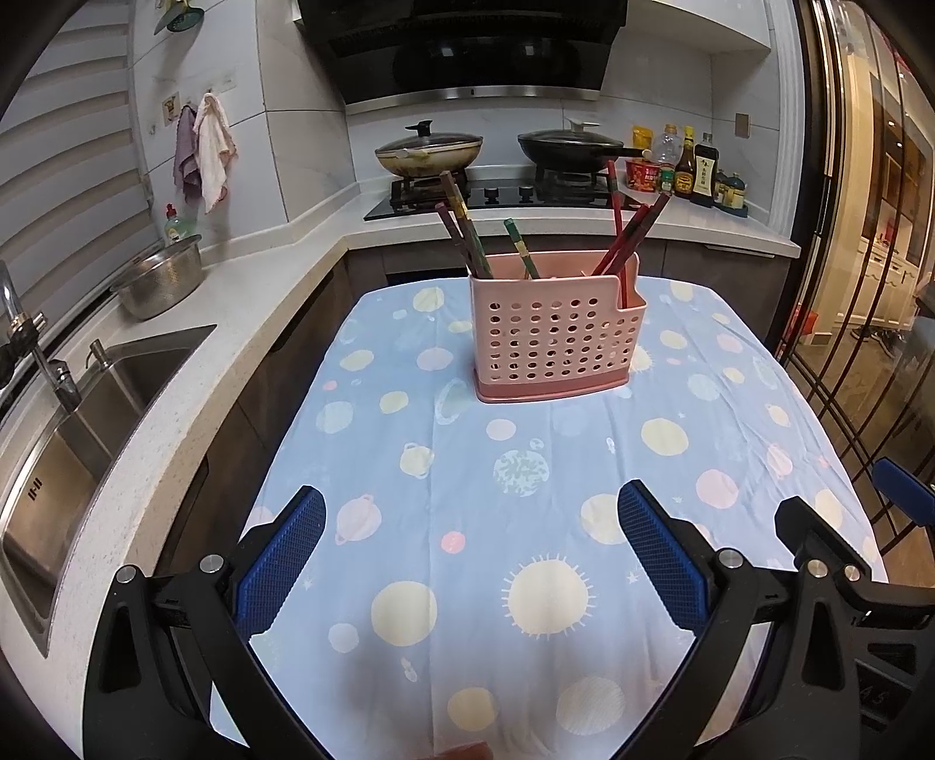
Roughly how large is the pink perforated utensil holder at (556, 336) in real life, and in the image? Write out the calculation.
Physical span ≈ 15.8 cm
Opposite edges: (555, 252), (563, 397)
Span in the image = √((563 − 555)² + (397 − 252)²) = 145 px
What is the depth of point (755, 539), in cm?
22.6
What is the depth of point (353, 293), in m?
0.863
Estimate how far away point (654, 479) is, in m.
0.296
